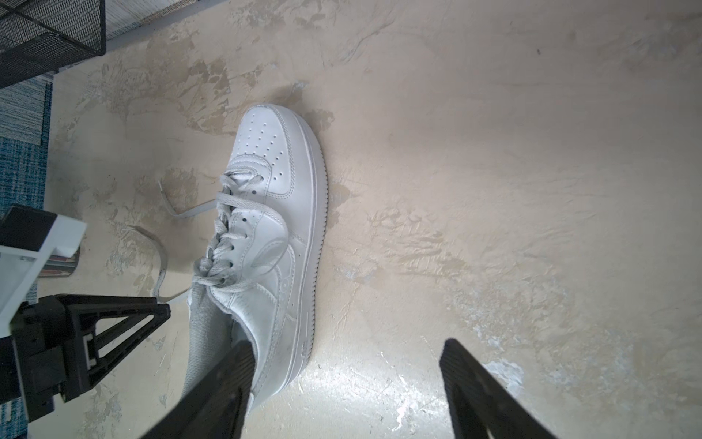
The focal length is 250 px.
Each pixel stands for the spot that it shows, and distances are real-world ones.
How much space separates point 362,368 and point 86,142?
0.598 m

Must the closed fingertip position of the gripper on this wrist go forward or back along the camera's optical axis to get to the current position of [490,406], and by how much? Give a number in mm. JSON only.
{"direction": "back", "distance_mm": 30}

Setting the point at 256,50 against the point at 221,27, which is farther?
the point at 221,27

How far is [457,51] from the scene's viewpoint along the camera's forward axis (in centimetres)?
23.7

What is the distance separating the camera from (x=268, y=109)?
249 millimetres

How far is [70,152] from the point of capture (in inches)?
18.51

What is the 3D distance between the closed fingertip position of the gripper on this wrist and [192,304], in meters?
0.156

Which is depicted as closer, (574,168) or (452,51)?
(574,168)

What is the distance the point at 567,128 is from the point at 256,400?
1.085ft

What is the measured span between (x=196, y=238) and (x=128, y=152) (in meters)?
0.209

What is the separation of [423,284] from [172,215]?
1.167ft

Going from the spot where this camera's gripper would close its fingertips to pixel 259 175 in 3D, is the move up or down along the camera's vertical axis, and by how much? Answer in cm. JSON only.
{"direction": "up", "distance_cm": 8.6}

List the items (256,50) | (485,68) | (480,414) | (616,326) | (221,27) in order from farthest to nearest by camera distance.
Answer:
(221,27)
(256,50)
(485,68)
(616,326)
(480,414)

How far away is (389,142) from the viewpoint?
0.255m

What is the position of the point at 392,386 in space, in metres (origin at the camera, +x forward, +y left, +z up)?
(0.240, -0.044, -0.155)

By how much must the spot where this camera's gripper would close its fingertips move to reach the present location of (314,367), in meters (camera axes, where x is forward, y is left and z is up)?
(0.175, 0.035, -0.104)

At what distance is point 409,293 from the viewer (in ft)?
0.786

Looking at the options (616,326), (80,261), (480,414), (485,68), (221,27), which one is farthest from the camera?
(80,261)

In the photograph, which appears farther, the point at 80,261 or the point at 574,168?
the point at 80,261

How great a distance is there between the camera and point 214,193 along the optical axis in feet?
1.099

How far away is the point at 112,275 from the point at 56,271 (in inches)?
4.50

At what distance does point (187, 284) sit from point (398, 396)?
30.0 cm

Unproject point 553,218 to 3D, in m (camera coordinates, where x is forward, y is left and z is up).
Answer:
(0.204, -0.170, -0.002)

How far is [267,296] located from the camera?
20.5 cm

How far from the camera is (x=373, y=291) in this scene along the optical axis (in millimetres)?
252

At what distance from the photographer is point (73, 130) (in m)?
0.471

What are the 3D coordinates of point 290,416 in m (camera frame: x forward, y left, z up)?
(0.276, 0.064, -0.210)
